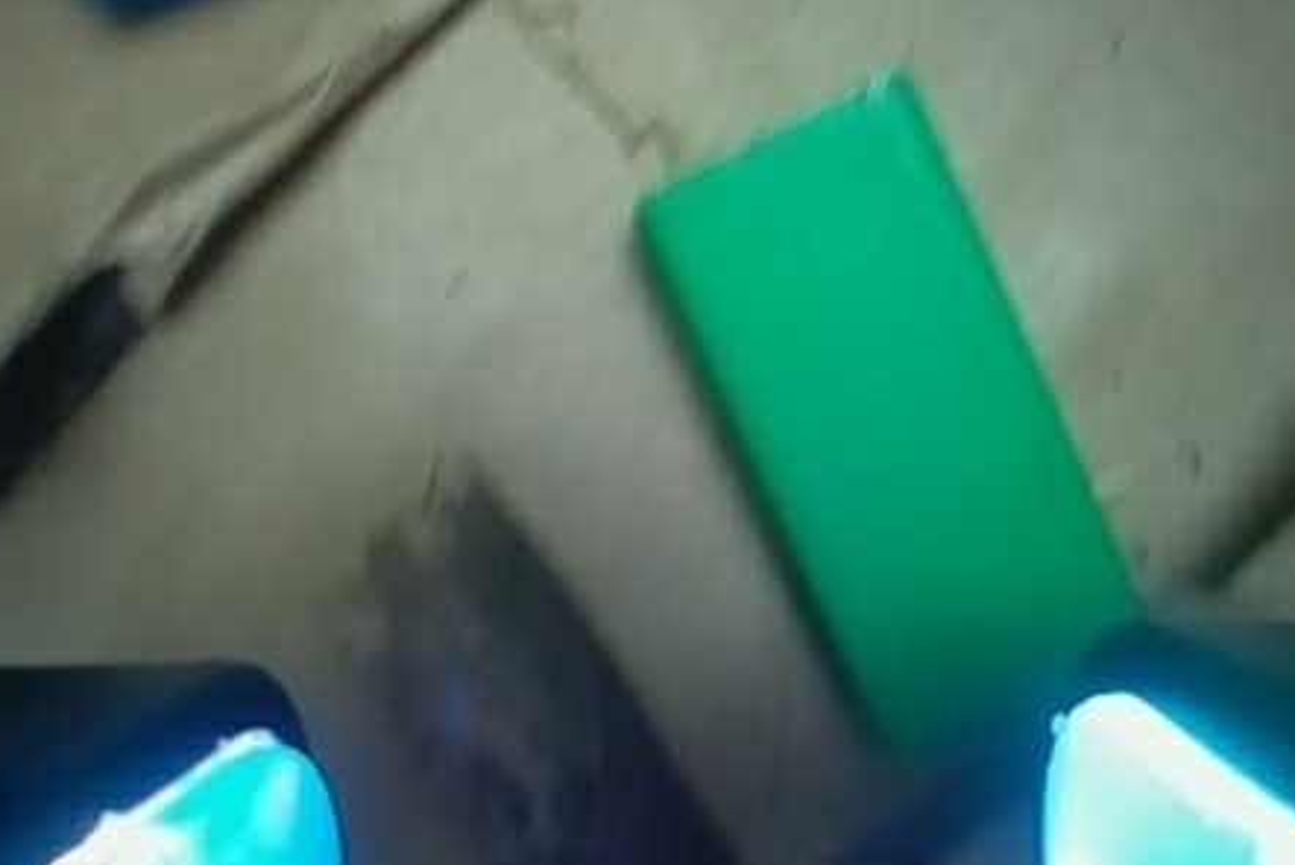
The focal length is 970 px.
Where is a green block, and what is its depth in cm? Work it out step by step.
Position in the image: (827, 274)
Endpoints: (765, 139), (1024, 704)
Apparent size = sqrt((1024 - 765)^2 + (704 - 139)^2) = 622 px
Actual size: about 6.1 cm
Distance = focal length * actual size / apparent size = 970 * 6.1 / 622 = 9.5 cm
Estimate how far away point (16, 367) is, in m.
0.092
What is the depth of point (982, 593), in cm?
9.3
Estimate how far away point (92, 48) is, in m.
0.099
